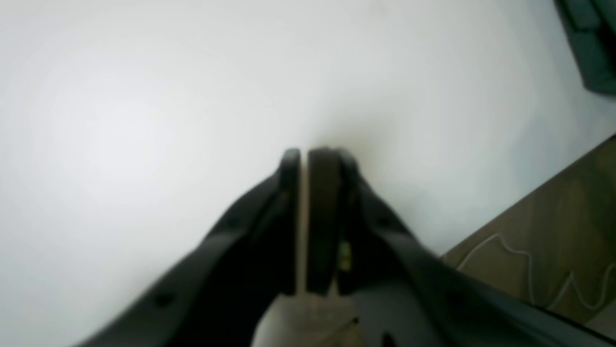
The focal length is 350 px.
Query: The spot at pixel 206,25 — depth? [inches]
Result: 6.6 inches
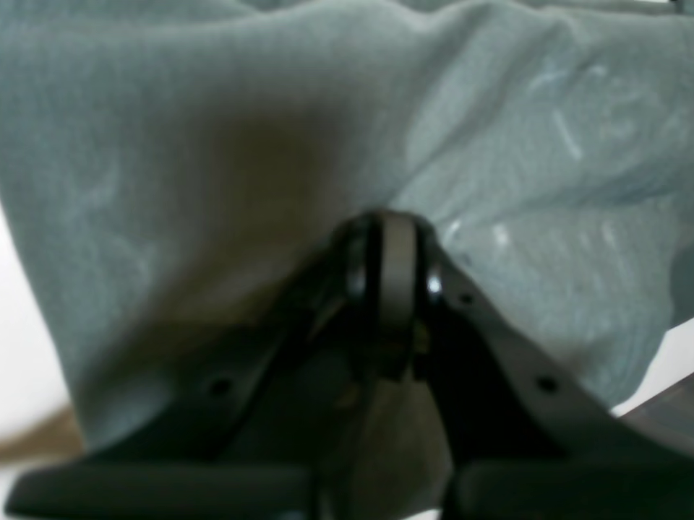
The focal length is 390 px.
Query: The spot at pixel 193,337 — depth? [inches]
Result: 4.2 inches
